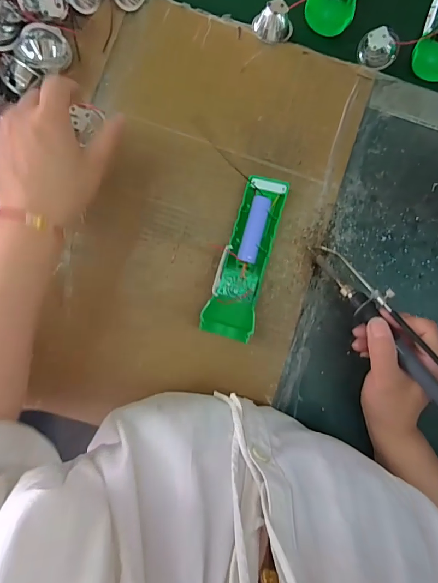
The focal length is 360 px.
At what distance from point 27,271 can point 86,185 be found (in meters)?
0.076

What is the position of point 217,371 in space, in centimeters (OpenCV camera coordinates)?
(0.0, 7.7, 37.0)

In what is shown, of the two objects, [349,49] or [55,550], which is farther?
[349,49]

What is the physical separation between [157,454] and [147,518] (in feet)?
0.132

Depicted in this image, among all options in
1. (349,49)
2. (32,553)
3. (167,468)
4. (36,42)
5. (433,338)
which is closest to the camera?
(32,553)

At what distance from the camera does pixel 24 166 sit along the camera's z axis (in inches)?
10.32

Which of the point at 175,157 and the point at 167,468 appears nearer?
the point at 167,468

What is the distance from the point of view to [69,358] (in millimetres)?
373

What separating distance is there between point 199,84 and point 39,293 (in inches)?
10.22

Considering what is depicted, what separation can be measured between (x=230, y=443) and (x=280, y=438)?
0.151 ft

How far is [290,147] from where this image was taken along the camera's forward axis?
1.190 ft

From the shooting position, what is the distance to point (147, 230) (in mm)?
373

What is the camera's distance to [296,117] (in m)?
0.360

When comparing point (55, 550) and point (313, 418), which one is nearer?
point (55, 550)

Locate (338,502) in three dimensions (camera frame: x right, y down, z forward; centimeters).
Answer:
(7.6, 13.1, 23.5)

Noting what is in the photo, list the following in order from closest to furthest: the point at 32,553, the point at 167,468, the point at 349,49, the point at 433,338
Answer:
the point at 32,553, the point at 167,468, the point at 433,338, the point at 349,49

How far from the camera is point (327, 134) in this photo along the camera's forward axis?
1.183 feet

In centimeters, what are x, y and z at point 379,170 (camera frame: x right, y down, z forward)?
(17.2, -12.9, 36.8)

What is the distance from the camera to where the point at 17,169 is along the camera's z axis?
263 mm

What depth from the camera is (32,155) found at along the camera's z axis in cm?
26.1

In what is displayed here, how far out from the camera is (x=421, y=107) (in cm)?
35.9

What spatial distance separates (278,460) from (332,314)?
6.49 inches

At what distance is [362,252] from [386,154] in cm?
11.0
